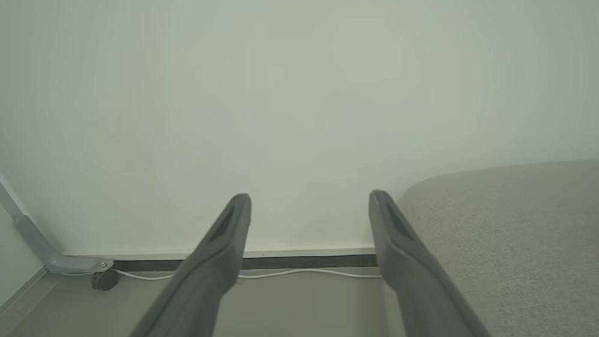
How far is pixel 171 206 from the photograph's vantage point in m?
0.750

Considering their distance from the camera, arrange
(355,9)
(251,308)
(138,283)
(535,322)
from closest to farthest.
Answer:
(535,322)
(355,9)
(251,308)
(138,283)

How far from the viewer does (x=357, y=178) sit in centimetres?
64.2

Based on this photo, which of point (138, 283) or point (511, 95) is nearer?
point (511, 95)

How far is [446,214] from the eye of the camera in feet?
1.217

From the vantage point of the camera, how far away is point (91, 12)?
53.4 centimetres

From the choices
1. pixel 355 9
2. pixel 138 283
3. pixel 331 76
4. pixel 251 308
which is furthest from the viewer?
pixel 138 283

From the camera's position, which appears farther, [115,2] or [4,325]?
[4,325]

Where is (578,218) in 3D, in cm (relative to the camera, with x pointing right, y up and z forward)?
(29.4, -5.2, 29.4)

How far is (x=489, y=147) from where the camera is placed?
0.568 m

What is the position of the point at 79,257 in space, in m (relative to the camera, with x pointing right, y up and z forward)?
(-0.656, -0.264, 0.870)

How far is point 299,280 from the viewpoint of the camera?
2.486 ft

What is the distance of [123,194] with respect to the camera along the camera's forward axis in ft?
2.454

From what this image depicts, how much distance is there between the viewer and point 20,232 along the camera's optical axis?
2.580 feet

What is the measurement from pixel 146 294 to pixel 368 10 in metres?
0.860

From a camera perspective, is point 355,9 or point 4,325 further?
point 4,325

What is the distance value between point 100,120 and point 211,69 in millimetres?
295

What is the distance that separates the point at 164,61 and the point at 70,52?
0.635 ft

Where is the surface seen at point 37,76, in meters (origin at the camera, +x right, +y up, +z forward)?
(-0.547, 0.192, 0.612)

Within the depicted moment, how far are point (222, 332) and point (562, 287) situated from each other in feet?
2.100

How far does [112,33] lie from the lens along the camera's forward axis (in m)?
0.549

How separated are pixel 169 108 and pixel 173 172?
15.8 centimetres

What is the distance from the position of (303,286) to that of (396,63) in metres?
0.554
